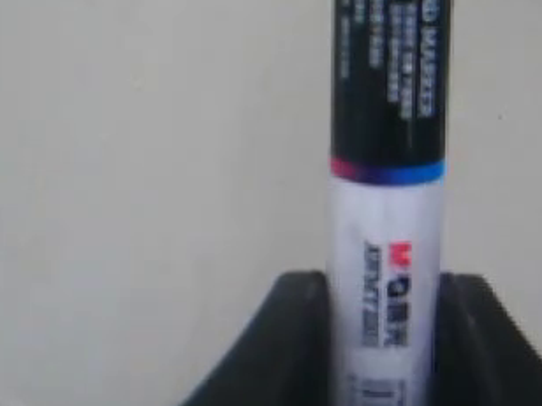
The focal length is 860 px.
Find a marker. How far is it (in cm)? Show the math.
Location: (388, 43)
Edge pixels: (331, 146), (446, 148)
Size in pixels = √((446 - 331)² + (148 - 146)²) = 115 px
Physical size ≈ 1.3 cm
Depth = focal length · physical size / size in pixels = 860 · 1.3 / 115 = 9.7 cm
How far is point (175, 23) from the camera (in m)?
0.25
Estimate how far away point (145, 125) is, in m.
0.28
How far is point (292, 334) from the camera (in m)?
0.10
